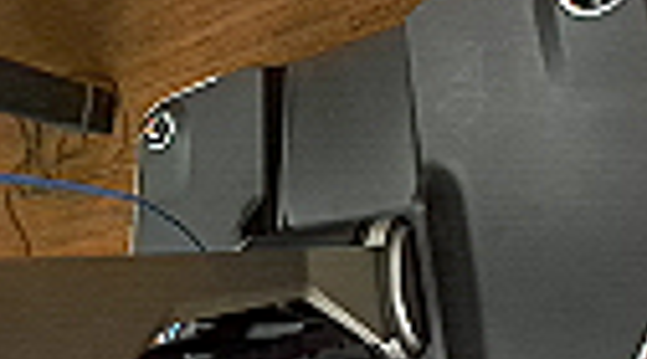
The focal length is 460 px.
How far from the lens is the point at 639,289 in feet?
1.124

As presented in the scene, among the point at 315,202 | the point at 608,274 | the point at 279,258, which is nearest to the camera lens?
the point at 279,258

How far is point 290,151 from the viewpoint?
58.0 cm

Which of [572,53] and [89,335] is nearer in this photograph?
[89,335]

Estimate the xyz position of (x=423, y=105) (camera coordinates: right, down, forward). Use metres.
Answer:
(0.099, -0.073, 0.460)

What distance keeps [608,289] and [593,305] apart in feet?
0.055

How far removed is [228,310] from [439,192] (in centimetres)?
25.3

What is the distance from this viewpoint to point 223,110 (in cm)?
60.7

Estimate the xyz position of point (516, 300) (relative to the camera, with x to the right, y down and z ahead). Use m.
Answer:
(0.160, 0.101, 0.379)

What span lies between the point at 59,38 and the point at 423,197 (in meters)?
0.956

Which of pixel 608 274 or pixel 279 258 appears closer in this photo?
pixel 279 258

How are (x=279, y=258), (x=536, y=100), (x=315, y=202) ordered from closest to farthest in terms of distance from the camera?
(x=279, y=258) < (x=536, y=100) < (x=315, y=202)

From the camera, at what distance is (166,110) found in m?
0.649

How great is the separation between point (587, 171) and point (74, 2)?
106.6 cm

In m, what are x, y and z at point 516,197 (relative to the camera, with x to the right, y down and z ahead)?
(0.167, 0.016, 0.399)

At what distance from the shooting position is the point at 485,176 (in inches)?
16.30

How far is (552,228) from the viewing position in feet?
1.255

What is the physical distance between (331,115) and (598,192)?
0.987 ft

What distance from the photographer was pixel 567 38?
410 millimetres

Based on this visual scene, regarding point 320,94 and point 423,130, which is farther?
point 320,94

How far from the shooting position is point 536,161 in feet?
1.314

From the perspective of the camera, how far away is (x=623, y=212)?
0.361 metres

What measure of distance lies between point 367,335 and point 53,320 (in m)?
0.225
